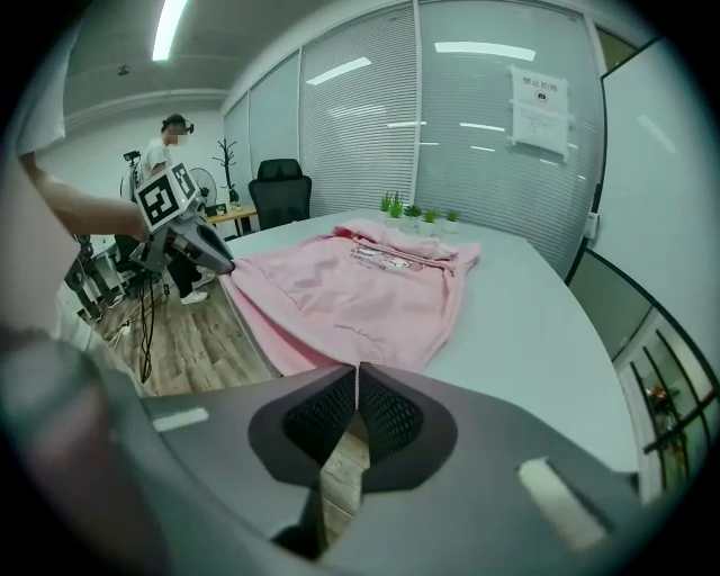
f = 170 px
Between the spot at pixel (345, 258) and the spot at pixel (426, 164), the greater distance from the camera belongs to the spot at pixel (426, 164).
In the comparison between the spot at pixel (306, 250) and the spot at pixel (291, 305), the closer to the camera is the spot at pixel (291, 305).
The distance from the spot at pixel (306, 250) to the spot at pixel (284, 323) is 26.1 centimetres.
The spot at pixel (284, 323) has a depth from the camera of 16.2 centimetres.
